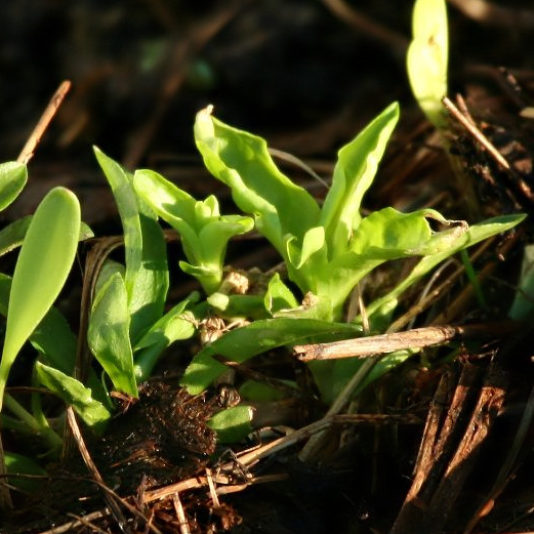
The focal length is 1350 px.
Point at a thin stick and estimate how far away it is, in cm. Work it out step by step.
Pixel: (401, 340)
Opposite edges: (294, 355), (520, 324)
Apparent size = sqrt((520 - 294)^2 + (355 - 324)^2) = 228 px
Actual size: about 3.9 cm
Depth = focal length * actual size / apparent size = 1350 * 3.9 / 228 = 23.1 cm
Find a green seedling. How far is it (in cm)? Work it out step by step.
Pixel: (315, 245)
Opposite edges: (142, 196), (511, 227)
Apparent size = sqrt((511 - 142)^2 + (227 - 196)^2) = 370 px
Actual size: about 6.4 cm
Depth = focal length * actual size / apparent size = 1350 * 6.4 / 370 = 23.4 cm
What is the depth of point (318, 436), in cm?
23.8
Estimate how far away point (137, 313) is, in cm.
24.0
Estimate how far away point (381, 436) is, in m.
0.237
